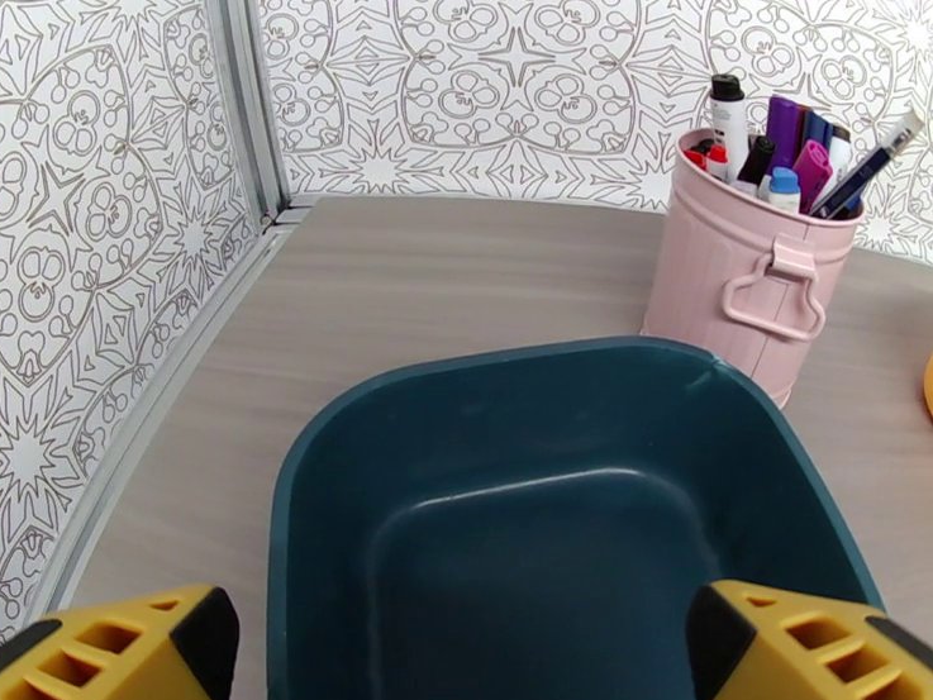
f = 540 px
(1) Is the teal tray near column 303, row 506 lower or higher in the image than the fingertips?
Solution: higher
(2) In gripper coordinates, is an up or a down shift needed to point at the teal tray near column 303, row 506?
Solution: down
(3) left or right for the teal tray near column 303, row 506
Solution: left
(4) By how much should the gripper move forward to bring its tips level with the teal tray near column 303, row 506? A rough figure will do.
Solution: 6 centimeters
